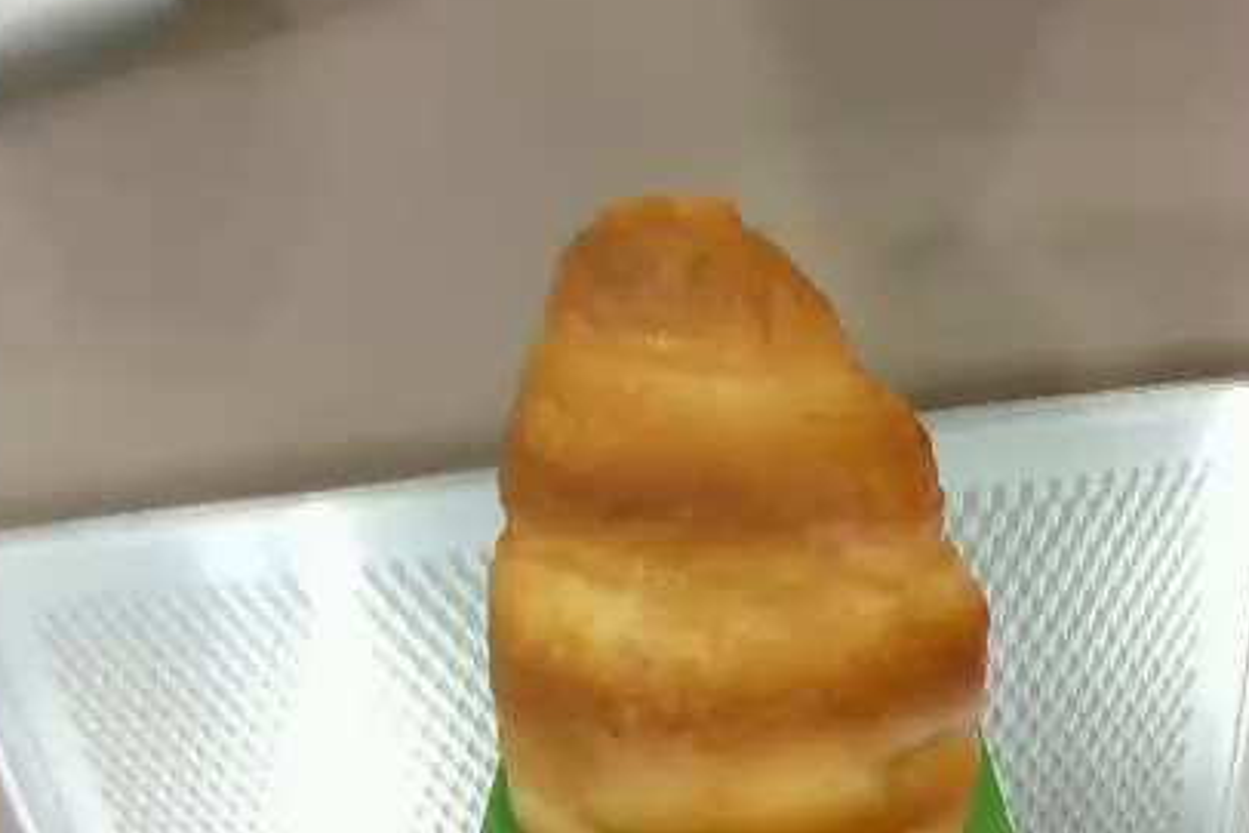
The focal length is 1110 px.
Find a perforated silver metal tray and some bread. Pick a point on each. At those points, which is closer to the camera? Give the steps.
Perforated silver metal tray: pixel (232, 711), depth ≈ 29.5 cm
Bread: pixel (736, 619), depth ≈ 10.1 cm
Depths: 10.1 < 29.5
Closer to the camera: bread
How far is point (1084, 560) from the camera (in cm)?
30.9
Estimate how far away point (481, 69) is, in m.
0.25
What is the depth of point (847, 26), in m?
0.26
